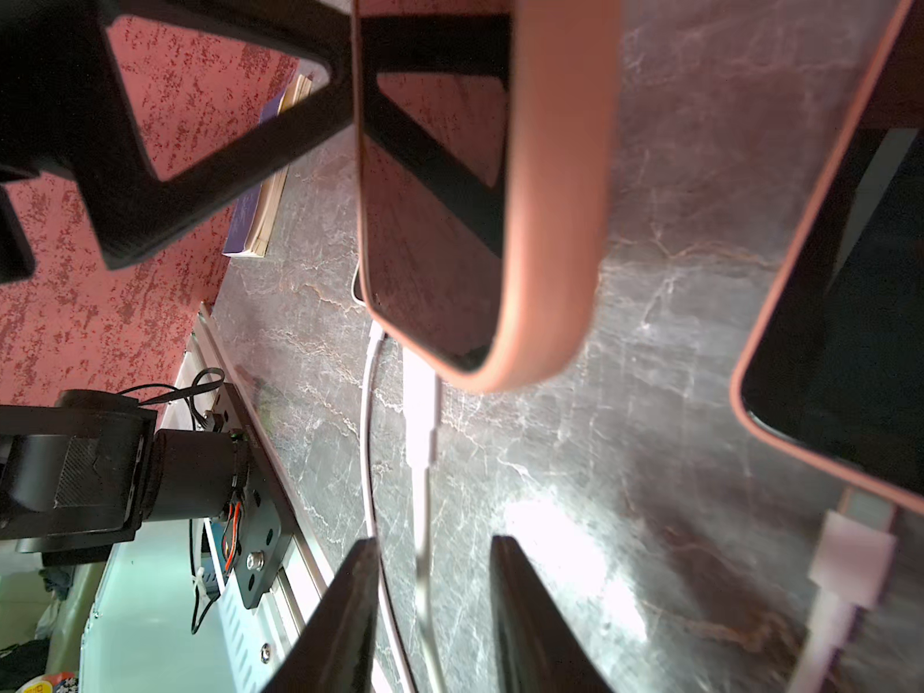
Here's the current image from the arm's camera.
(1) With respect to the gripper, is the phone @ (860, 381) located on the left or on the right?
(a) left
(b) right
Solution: (b) right
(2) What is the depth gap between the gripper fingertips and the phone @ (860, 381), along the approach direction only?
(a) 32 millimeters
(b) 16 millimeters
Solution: (b) 16 millimeters
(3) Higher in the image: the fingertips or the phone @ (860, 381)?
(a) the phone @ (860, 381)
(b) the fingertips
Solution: (a) the phone @ (860, 381)
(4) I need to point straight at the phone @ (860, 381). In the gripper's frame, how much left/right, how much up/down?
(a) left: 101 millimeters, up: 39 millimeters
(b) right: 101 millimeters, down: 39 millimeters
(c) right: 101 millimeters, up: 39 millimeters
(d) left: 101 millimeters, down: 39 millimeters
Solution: (c) right: 101 millimeters, up: 39 millimeters
